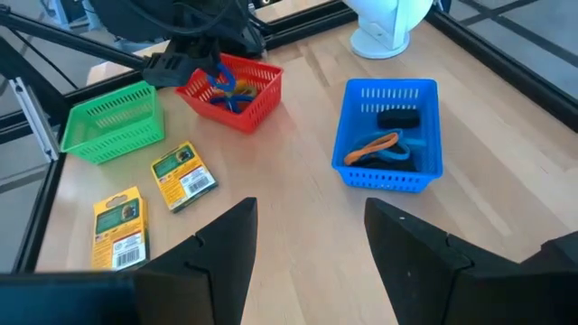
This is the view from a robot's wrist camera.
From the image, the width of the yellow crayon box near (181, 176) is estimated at 7.1 centimetres.
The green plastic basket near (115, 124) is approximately 15.7 centimetres in width.
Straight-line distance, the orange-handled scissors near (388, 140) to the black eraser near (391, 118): 5.1 centimetres.
